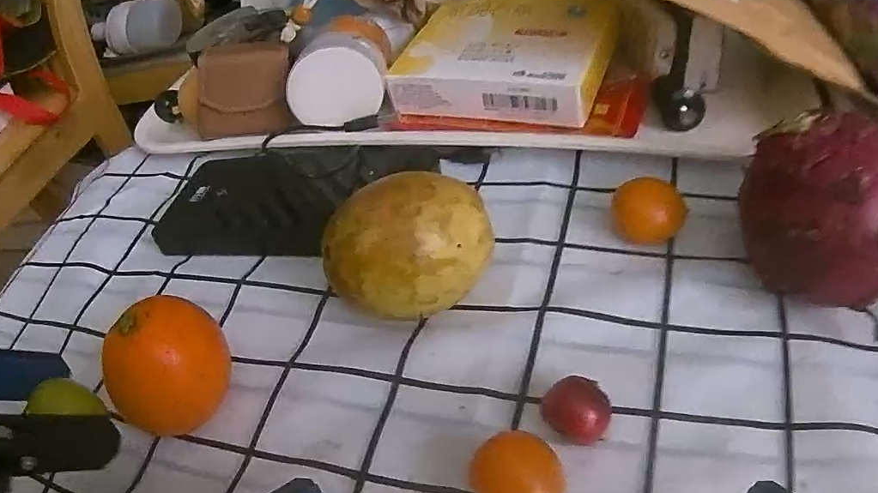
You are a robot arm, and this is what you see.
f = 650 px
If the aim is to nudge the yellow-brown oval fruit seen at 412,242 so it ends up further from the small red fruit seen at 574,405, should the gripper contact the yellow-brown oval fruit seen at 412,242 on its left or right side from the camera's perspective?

right

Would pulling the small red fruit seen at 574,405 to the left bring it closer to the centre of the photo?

yes

